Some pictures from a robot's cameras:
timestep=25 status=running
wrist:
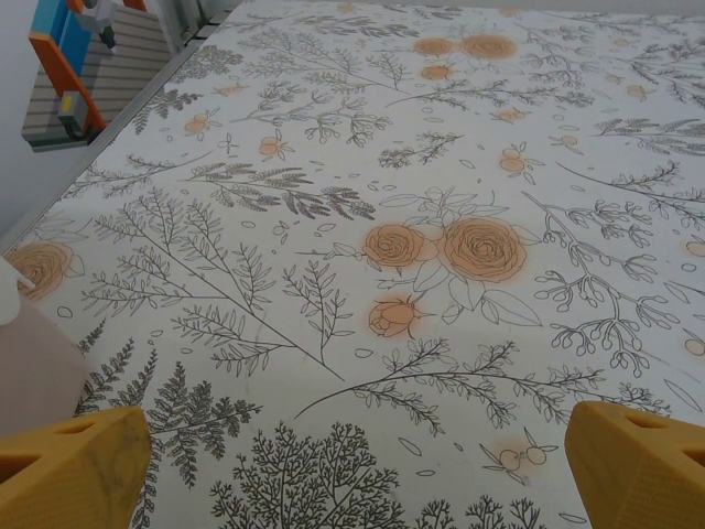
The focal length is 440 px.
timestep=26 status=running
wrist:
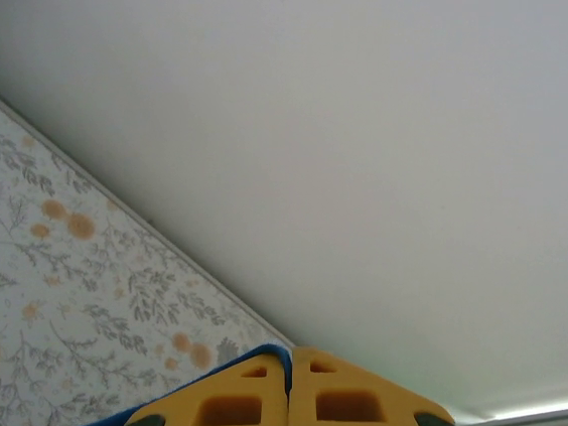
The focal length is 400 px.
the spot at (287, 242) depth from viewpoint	657 mm
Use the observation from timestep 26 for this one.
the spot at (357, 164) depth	547 mm
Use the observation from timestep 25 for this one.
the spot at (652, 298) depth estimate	180 mm
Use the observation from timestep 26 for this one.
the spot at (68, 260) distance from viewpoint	517 mm
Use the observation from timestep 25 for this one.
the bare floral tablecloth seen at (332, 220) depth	217 mm
